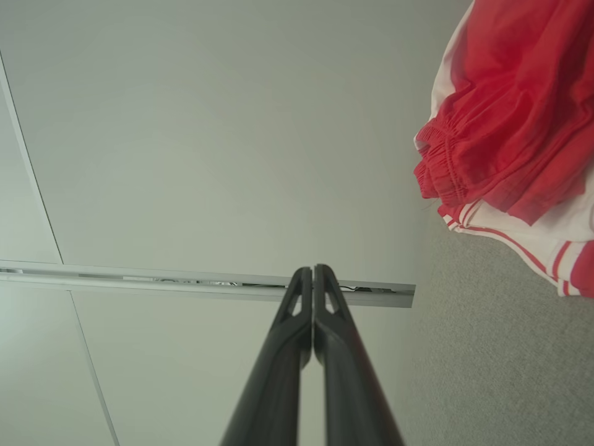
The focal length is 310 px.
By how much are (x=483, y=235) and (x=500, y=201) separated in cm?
9.0

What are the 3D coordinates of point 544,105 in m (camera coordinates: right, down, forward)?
(0.148, -0.070, 0.177)

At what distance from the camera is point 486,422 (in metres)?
0.241

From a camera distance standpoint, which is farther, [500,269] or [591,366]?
[500,269]

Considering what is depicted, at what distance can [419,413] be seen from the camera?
348 millimetres

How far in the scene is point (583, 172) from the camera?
7.13 inches

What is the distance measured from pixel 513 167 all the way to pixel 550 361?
0.136m

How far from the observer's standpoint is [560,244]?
0.620 feet

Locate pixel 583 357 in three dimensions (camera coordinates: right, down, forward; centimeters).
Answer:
(17.8, 8.3, 17.0)

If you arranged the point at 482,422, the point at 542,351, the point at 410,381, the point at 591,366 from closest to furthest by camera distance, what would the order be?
the point at 591,366, the point at 542,351, the point at 482,422, the point at 410,381

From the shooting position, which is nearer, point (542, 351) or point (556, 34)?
point (556, 34)

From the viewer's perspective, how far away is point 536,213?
0.197 meters

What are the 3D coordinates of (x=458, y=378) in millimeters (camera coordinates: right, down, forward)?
(163, 157, 289)

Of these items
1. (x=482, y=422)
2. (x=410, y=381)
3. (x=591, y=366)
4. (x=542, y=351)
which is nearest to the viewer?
(x=591, y=366)

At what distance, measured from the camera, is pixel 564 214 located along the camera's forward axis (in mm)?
189

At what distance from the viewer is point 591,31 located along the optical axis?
157 millimetres

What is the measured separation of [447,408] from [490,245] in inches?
6.94

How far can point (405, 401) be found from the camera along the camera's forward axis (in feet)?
1.261

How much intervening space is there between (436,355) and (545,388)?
14.8 cm

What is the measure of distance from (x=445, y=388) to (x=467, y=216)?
0.185 m

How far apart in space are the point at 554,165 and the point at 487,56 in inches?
4.60

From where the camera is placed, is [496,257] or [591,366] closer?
[591,366]

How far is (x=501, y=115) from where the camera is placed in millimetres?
210
